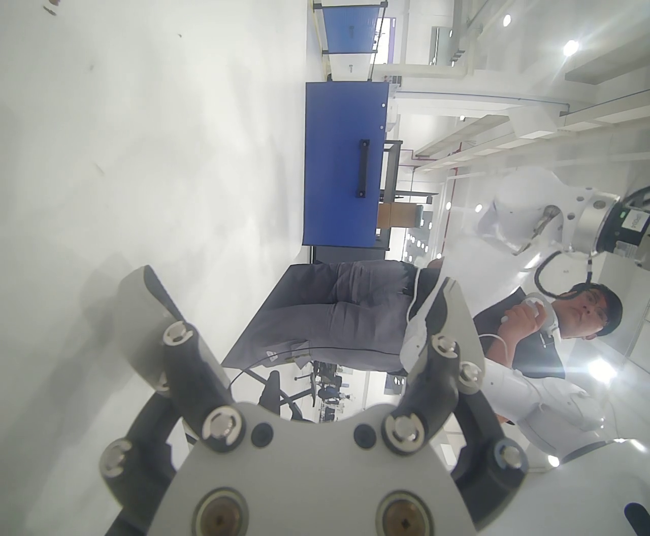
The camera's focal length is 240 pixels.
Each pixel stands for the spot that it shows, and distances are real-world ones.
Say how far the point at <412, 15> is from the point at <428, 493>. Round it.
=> 6.82 m
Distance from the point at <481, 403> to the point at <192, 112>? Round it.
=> 0.20 m
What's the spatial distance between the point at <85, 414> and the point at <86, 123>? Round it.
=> 0.11 m
